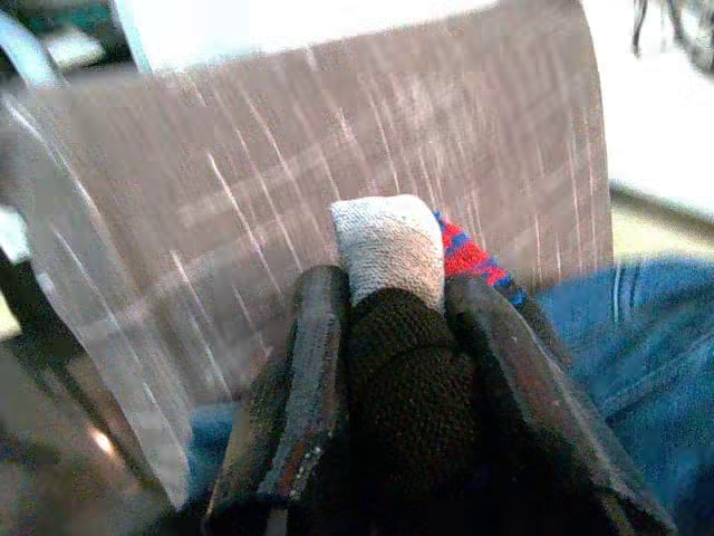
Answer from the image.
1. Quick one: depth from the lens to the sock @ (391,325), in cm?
7.2 cm
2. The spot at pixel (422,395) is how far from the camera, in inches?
2.5 in
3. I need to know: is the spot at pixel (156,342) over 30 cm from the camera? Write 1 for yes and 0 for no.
0
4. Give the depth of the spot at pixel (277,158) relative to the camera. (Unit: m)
0.199 m
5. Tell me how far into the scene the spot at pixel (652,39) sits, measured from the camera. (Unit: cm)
39.5 cm
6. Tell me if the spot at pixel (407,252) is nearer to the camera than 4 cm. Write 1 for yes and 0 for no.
0
